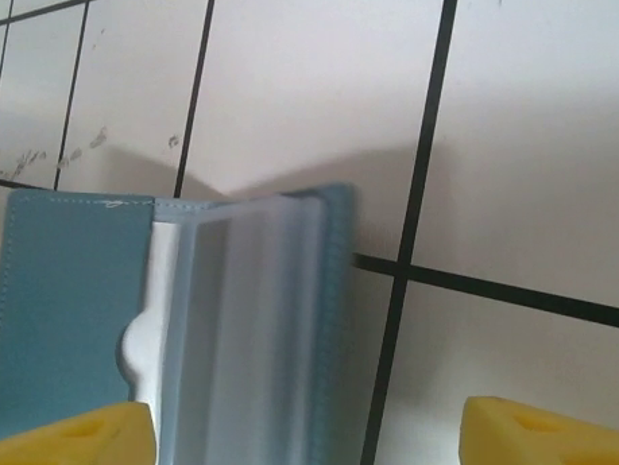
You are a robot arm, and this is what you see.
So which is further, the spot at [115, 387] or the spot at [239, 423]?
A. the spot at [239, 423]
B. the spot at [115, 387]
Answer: B
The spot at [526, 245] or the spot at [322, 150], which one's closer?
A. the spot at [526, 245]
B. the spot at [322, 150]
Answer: A
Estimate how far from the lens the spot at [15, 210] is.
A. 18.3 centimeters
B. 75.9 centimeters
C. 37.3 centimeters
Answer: A
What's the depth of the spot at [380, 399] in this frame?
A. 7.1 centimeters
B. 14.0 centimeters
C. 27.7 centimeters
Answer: B
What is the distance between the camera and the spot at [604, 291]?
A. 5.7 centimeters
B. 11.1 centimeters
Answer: B
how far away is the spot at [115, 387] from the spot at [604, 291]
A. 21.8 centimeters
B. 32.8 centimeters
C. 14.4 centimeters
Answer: C
